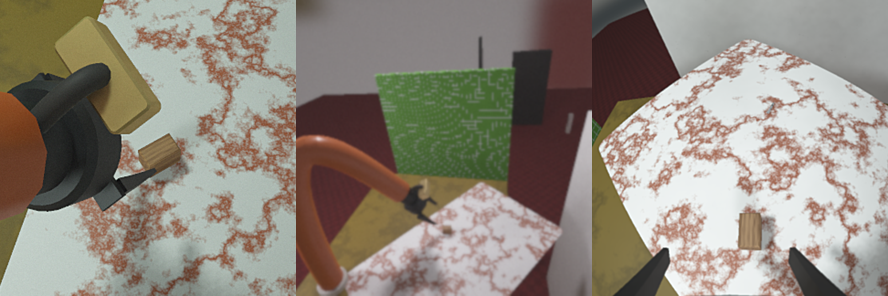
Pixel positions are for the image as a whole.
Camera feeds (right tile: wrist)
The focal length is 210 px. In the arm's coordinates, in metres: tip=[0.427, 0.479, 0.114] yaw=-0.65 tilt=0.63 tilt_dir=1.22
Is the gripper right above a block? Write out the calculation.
Block: pixel (750, 231)
Going straight down, the gripper lands at: (748, 264)
Gap right in the image ≈ 0.007 m
Gap up in the image ≈ 0.030 m
Image right, in the arm's axes = (cos(yaw), sin(yaw)) = (cos(-0.65), sin(-0.65)) = (0.796, -0.605)
Image up, in the arm's axes = (-sin(yaw), cos(yaw)) = (0.605, 0.796)
Move = gap right × image right + gap up × image up = 0.007 × (0.796, -0.605) + 0.030 × (0.605, 0.796) = (0.024, 0.020) m
Goal = tip + move = (0.427, 0.479) + (0.024, 0.020) = (0.451, 0.499) m
Distance to move = √(0.024² + 0.020²) = 0.031 m
Lined up (within 0.02 m)? 0.031 ≥ 0.02, so no
